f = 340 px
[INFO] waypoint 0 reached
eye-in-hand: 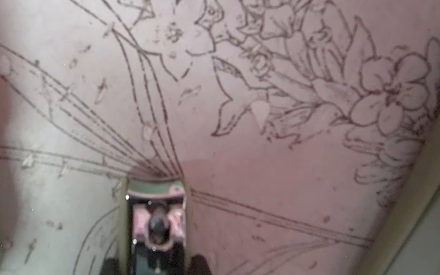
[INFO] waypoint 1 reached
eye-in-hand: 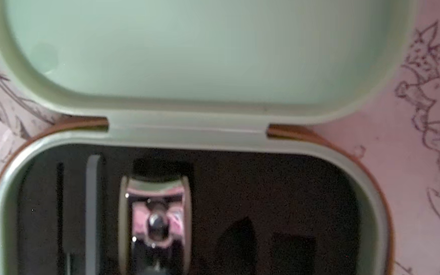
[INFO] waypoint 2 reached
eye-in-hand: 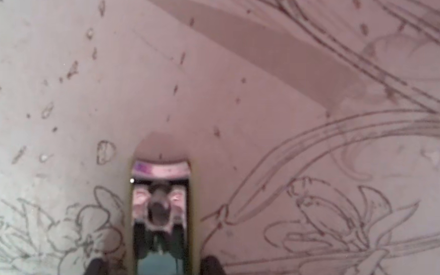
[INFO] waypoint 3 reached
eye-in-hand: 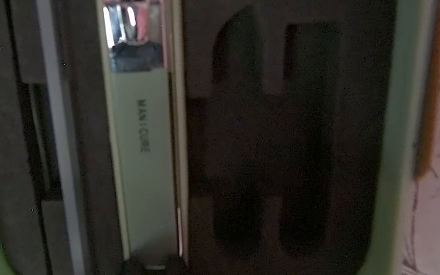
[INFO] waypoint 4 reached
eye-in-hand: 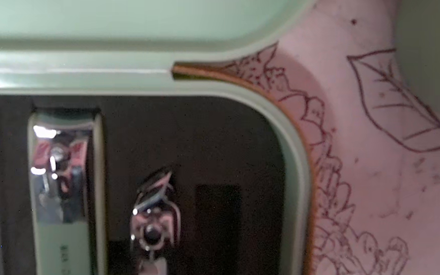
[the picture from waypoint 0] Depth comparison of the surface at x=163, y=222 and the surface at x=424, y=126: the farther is the surface at x=424, y=126.
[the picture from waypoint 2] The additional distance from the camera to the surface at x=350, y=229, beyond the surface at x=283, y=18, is 0.02 meters.
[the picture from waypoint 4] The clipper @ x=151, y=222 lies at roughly 0.09 meters from the camera.
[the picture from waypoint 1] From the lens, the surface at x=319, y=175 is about 0.11 meters away.
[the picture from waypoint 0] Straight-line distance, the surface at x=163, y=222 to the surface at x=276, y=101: 0.04 meters.
